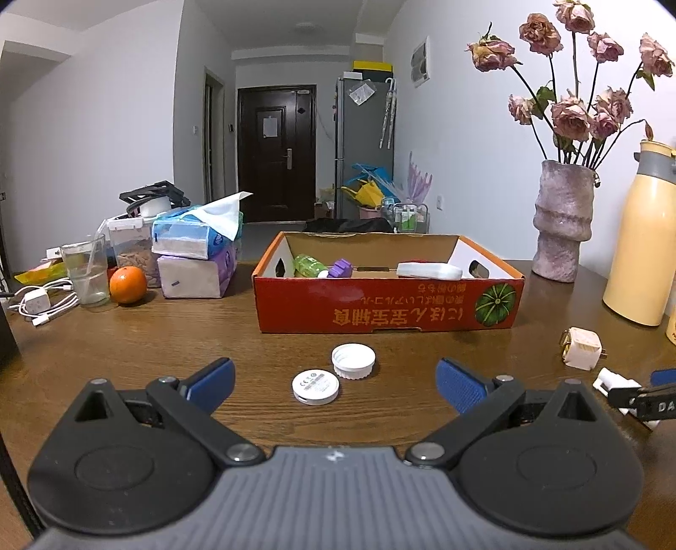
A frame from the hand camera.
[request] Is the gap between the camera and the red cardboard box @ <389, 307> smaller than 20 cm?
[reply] no
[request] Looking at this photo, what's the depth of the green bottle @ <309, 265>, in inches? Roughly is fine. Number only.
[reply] 19
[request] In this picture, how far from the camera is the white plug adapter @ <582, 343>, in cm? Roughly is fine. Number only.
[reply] 27
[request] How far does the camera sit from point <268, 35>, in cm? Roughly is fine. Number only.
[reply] 311
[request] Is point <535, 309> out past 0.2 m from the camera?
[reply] yes
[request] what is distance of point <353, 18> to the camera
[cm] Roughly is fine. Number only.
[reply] 268
